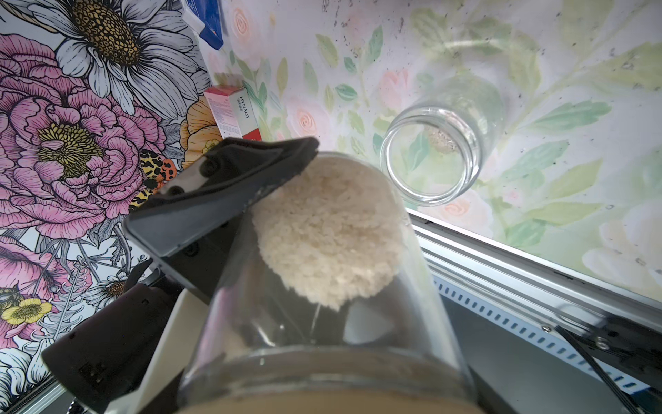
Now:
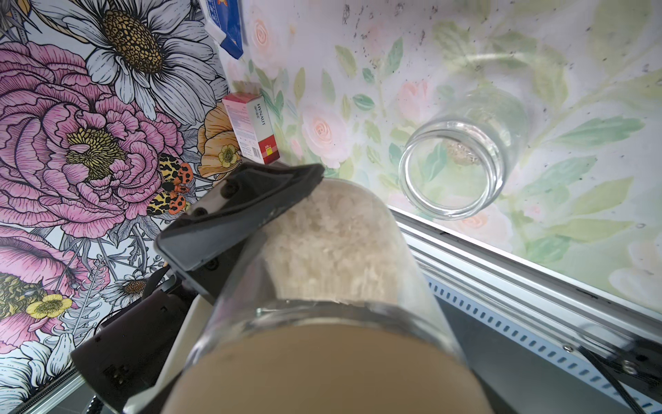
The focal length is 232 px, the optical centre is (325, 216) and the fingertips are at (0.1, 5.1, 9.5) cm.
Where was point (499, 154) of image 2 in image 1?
[476, 141]
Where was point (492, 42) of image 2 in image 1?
[468, 29]
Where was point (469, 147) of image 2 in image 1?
[448, 134]
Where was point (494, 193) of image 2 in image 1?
[471, 178]
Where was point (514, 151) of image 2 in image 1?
[491, 137]
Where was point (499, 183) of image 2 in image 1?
[476, 169]
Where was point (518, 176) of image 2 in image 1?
[496, 162]
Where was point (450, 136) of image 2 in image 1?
[429, 122]
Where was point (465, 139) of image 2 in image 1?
[444, 125]
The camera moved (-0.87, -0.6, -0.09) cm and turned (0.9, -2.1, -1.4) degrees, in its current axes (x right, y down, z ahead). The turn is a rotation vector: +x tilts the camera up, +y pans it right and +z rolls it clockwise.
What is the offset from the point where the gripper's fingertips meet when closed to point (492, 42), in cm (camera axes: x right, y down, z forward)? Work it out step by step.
Same point in image 1: (468, 29)
Lens distortion: small
With the camera's turn undone = (468, 29) rotated by (-0.9, 2.1, 1.4) degrees = (483, 34)
Parallax in x = 483 - 492 = -9 px, too small to triangulate
Depth by eye: about 20.5 cm
Right of the camera: about 14.8 cm
Down from the camera: about -14.4 cm
Offset = (right, down, depth) - fingertips = (14.8, -14.4, 20.5) - (0.1, 5.1, 9.5) = (14.7, -19.5, 11.0) cm
Is that point where the fingertips would close? no
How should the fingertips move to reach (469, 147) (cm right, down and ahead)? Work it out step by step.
Same point in image 1: (448, 134)
Lens distortion: small
With the camera's turn undone = (448, 134) rotated by (-0.9, 2.1, 1.4) degrees = (460, 140)
Parallax in x = 460 - 469 = -9 px, too small to triangulate
Depth by eye: about 17.1 cm
Right of the camera: about 10.7 cm
Down from the camera: about -4.7 cm
Offset = (right, down, depth) - fingertips = (10.7, -4.7, 17.1) - (0.1, 5.1, 9.5) = (10.6, -9.8, 7.6) cm
Is that point where the fingertips would close? no
